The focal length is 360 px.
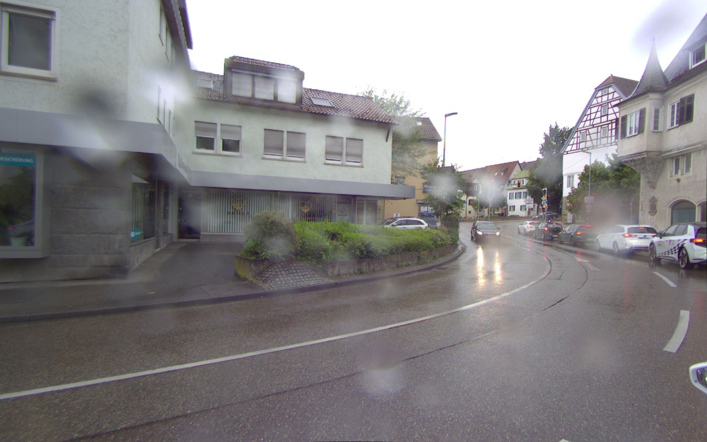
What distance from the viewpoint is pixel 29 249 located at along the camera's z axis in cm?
780

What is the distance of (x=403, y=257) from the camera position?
12986mm

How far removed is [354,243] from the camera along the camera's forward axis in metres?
11.2

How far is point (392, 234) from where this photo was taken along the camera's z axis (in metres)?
13.4

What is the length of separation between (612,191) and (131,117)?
38.4m

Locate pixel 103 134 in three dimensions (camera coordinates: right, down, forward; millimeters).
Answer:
(-5604, -1909, 8046)

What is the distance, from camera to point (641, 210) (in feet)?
80.1

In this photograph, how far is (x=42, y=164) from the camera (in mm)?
7968

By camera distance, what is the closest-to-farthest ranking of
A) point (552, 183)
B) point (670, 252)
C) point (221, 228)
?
point (670, 252), point (221, 228), point (552, 183)

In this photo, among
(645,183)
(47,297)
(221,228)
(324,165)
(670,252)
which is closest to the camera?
(47,297)

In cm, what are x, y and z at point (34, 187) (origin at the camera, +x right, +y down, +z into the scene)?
(-690, -74, 778)

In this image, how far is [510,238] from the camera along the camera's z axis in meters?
27.7

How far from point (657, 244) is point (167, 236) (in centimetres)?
2049

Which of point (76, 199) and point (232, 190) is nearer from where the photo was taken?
point (76, 199)

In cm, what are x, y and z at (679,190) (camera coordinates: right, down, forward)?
(1872, -187, 2096)

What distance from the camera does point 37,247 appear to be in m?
7.86

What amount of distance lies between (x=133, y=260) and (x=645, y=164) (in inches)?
1111

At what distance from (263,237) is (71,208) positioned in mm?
4328

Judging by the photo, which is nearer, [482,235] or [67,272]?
[67,272]

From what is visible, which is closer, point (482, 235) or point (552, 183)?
point (482, 235)

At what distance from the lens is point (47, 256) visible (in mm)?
8214

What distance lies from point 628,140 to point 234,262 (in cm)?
2593

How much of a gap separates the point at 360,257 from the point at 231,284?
13.4 feet
